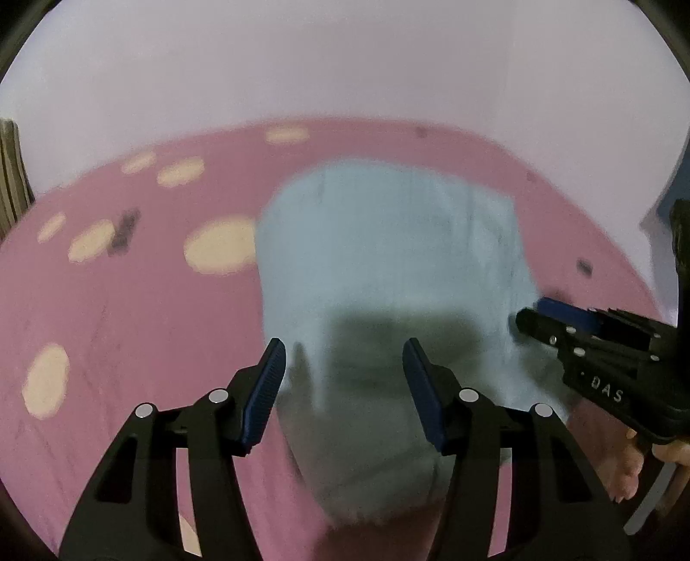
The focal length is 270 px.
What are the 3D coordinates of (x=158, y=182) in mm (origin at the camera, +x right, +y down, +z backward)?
(-350, -185, -379)

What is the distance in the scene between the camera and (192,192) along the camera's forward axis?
1.155 feet

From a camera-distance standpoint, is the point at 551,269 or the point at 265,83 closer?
the point at 551,269

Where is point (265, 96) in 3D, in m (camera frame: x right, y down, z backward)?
(-0.216, -0.495, -0.567)

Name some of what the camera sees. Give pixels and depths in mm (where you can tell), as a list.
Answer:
- pink bed cover (130,302): 207 mm
- pale blue puffer jacket (388,242)

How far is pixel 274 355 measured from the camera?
0.336 ft

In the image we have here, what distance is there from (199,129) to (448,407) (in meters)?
0.807

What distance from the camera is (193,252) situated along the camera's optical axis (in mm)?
266

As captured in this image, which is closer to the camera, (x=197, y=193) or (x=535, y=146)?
(x=197, y=193)

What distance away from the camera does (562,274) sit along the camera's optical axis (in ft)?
0.956

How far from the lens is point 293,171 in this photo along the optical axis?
404 millimetres

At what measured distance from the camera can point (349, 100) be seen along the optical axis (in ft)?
2.074

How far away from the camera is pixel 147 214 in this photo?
31.1cm

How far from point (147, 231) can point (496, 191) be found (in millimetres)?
596

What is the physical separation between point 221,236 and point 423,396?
28.2 centimetres

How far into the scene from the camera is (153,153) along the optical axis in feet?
1.603

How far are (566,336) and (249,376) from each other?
18.0 centimetres

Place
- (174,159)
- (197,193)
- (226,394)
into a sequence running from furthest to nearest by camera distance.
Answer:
1. (174,159)
2. (197,193)
3. (226,394)
